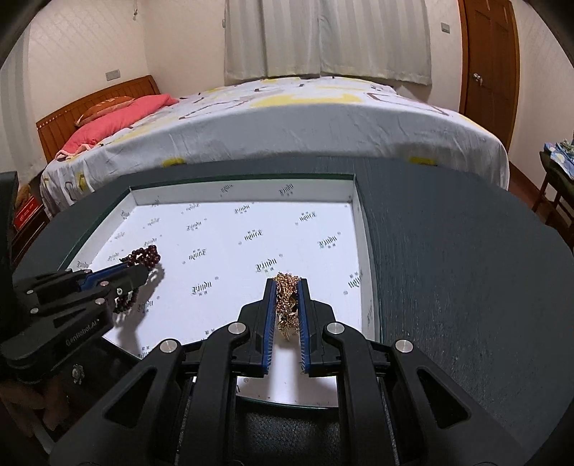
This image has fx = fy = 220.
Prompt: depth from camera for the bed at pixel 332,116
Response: approximately 15.0 inches

